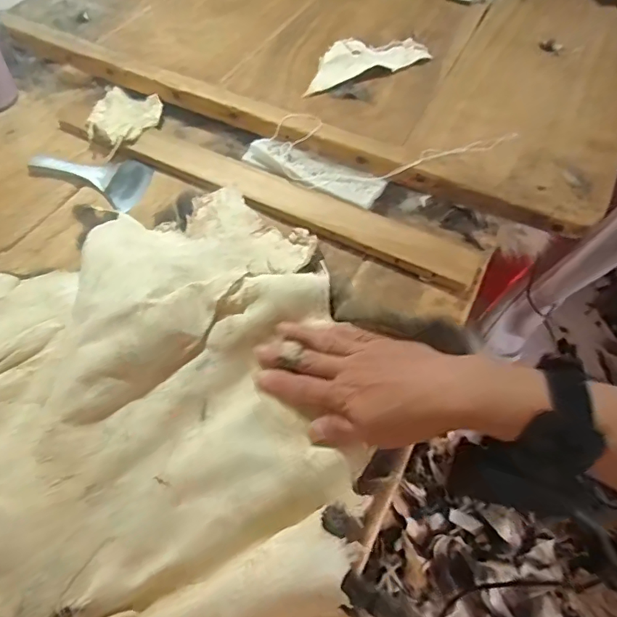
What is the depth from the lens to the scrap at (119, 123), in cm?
59.0
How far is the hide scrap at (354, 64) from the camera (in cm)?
60.3
